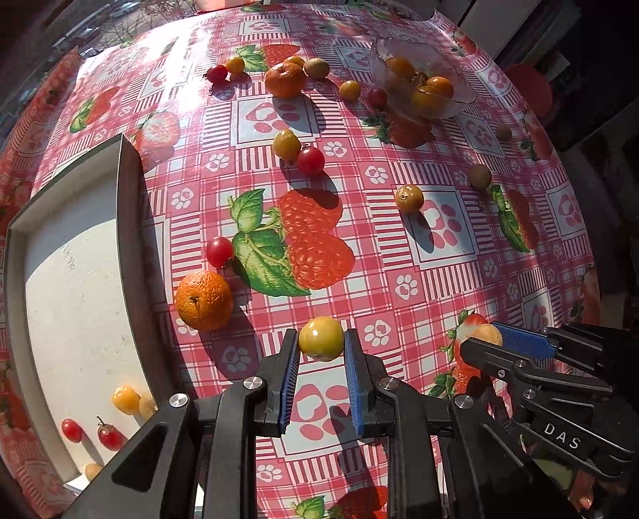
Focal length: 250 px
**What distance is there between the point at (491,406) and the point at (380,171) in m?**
0.239 metres

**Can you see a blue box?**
no

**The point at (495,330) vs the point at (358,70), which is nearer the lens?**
the point at (495,330)

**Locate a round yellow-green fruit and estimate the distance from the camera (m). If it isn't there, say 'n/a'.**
(320,338), 0.108 metres

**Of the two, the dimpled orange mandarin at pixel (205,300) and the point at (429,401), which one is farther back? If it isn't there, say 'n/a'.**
the dimpled orange mandarin at pixel (205,300)

